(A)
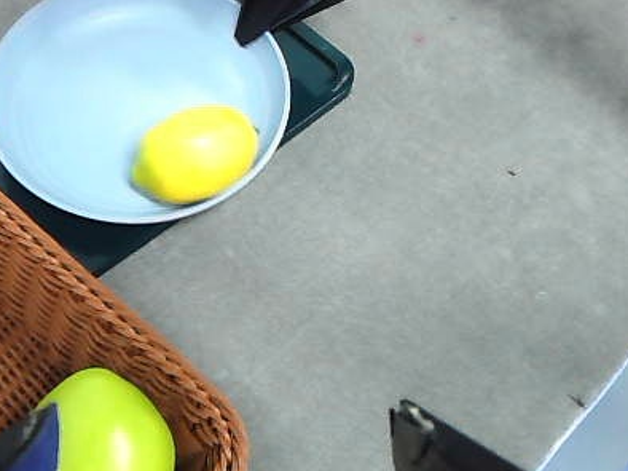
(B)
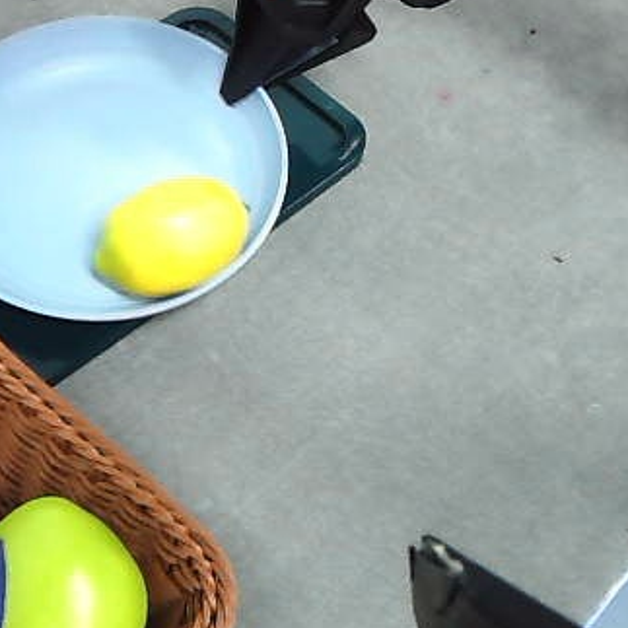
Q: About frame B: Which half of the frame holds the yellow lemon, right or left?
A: left
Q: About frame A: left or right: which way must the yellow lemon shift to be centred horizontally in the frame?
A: right
